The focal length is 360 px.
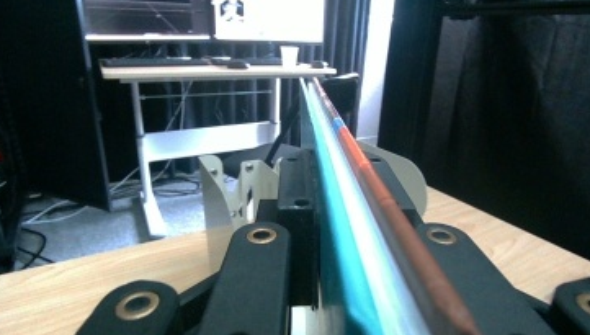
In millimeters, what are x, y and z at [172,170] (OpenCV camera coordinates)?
(-754, 20, 2191)

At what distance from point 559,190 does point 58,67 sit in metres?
1.939

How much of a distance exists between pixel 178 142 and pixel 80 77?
0.569m

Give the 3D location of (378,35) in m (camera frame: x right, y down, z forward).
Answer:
(0.591, -0.939, 2.511)

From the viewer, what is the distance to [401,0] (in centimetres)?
145.7

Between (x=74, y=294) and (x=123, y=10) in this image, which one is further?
(x=123, y=10)

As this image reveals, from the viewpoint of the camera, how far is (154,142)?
70.47 inches

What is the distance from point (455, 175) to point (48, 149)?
1857 millimetres

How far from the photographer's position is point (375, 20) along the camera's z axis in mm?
2462

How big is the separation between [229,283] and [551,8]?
4.667 feet

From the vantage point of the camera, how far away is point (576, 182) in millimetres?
1164

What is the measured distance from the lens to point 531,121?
4.182 ft

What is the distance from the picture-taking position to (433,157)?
1.656 metres

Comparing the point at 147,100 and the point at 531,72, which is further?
the point at 147,100

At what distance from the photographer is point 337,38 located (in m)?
2.371

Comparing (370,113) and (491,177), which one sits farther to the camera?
(370,113)

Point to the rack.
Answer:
(221, 190)

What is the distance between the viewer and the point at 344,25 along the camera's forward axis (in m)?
2.365
